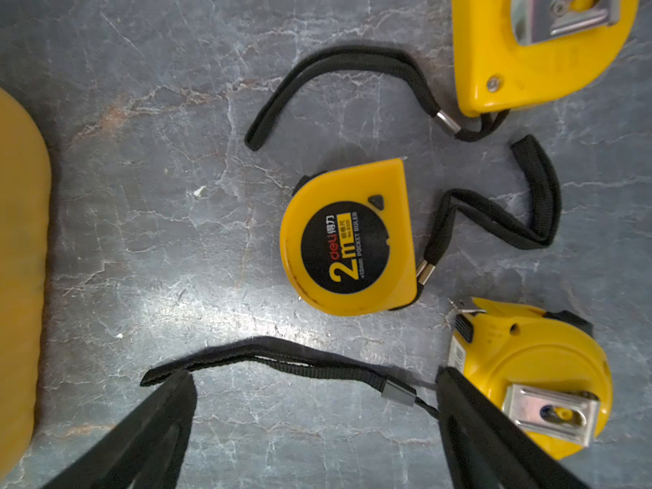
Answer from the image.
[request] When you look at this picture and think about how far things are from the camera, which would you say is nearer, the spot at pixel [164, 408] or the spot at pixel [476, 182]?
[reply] spot at pixel [164, 408]
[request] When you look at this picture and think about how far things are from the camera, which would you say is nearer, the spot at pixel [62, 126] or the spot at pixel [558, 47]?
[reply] spot at pixel [558, 47]
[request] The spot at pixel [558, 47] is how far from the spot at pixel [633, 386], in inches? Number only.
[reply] 6.0
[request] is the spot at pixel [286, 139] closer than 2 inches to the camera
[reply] no
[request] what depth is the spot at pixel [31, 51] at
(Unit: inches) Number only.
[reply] 5.1
